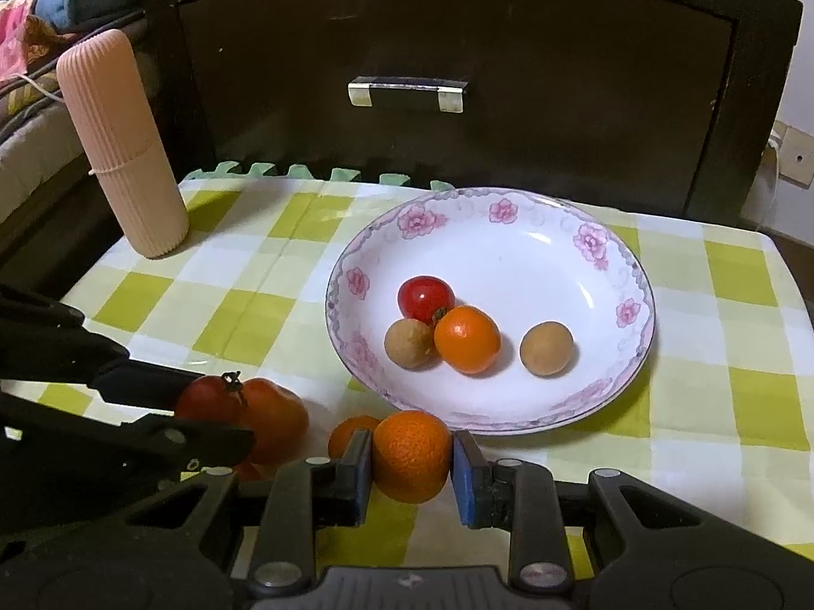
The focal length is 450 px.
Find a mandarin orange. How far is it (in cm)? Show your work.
Position in the image: (412, 453)
Edge pixels: (412, 410), (412, 504)
Span in pixels = 504 - 410 = 94 px
Actual span ≈ 2.9 cm
Distance from the camera = focal length · actual span / span in pixels = 450 · 2.9 / 94 = 13.9 cm
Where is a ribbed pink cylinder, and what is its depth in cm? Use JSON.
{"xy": [121, 145], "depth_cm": 25.0}
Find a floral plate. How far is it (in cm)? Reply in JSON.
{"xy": [606, 399], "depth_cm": 18.9}
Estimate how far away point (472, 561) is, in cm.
18.5
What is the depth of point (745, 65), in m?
0.197
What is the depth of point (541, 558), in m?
0.062
